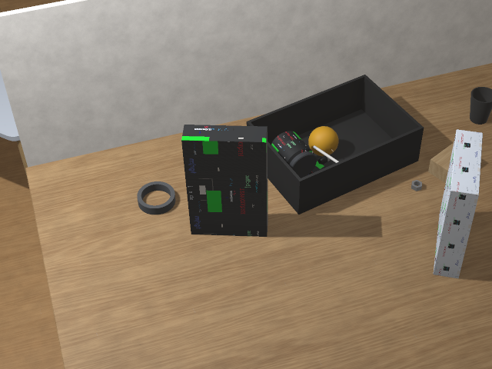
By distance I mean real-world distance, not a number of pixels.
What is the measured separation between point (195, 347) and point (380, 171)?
69.9 centimetres

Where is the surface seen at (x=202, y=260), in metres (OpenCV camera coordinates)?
(-0.105, 0.185, 2.082)

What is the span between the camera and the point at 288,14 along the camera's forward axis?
2641 mm

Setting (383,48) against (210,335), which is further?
(383,48)

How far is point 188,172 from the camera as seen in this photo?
6.520 feet

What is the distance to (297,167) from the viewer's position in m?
2.173

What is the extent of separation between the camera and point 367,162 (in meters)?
2.191

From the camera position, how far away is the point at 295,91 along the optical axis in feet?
9.414

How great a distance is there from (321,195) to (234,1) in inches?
28.20

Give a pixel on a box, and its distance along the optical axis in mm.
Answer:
[226, 179], 1996 mm

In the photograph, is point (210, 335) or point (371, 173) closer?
point (210, 335)

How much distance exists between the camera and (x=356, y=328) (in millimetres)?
1933

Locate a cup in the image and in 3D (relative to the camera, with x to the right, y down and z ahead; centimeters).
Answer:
[480,104], at (64.1, -21.7, 234.7)

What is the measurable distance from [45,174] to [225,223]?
542 millimetres

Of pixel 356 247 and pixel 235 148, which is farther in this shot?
pixel 356 247

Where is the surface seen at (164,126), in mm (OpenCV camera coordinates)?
(-266, -189, 2797)

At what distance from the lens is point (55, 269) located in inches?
81.63

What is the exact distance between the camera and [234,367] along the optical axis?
6.129 ft

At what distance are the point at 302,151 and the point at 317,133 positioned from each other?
13.1 centimetres
